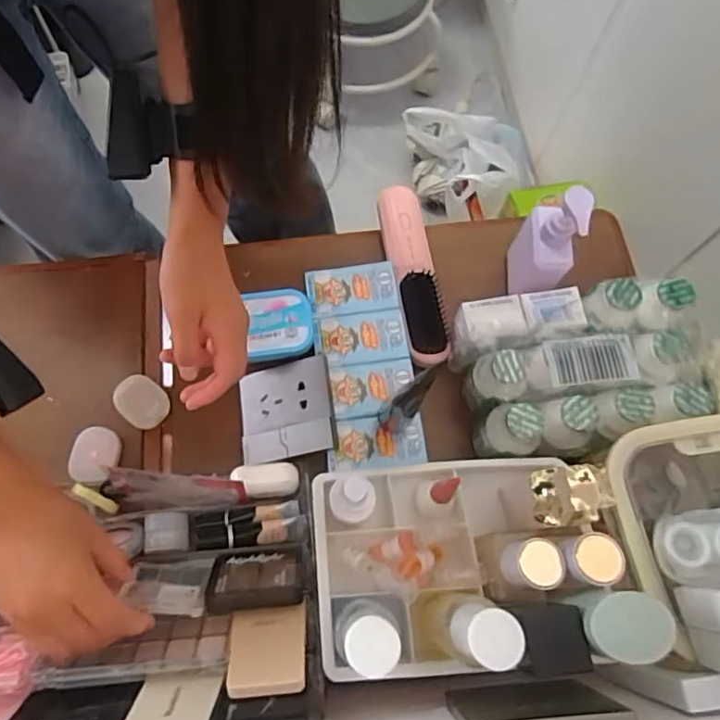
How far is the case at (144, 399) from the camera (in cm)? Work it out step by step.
Edge pixels: (120, 382), (162, 423)
Actual size ≈ 5.6 cm
Size in the image = sqrt((162 - 120)^2 + (423 - 382)^2) = 59 px
Focal length ≈ 580 px
Distance = focal length * actual size / size in the image = 580 * 5.6 / 59 = 55.1 cm
